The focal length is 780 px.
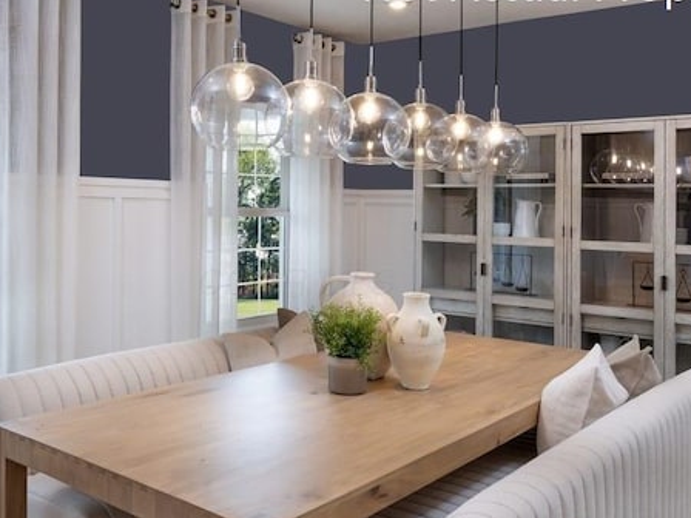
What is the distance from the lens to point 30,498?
7.54 feet

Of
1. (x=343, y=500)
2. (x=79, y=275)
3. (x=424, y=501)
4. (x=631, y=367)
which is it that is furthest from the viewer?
(x=79, y=275)

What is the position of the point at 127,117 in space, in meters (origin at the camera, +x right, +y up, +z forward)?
(-1.15, 0.74, 4.06)

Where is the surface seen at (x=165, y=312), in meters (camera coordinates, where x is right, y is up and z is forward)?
(-0.98, -0.29, 4.19)

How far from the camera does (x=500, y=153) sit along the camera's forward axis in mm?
3434

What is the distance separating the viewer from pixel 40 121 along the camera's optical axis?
3.48 metres

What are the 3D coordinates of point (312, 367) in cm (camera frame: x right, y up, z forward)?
(-13, -43, 303)

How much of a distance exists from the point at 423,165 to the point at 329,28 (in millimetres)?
2118

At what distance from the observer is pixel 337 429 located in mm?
2177

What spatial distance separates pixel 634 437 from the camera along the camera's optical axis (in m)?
2.08

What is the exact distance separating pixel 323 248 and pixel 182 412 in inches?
113

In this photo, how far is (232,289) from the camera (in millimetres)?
4371

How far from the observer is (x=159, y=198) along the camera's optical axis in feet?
13.5

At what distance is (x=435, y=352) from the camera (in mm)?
2647

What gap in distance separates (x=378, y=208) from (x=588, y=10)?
181cm

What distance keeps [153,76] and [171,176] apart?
56 cm

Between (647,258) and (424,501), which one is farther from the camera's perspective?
(647,258)

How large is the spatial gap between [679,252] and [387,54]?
2.45 m

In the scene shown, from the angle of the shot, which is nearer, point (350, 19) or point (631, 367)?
point (631, 367)

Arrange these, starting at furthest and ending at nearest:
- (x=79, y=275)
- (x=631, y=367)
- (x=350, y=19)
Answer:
1. (x=350, y=19)
2. (x=79, y=275)
3. (x=631, y=367)

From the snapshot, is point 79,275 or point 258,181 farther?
point 258,181

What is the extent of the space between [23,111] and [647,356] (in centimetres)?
277

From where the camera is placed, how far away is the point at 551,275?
4555mm
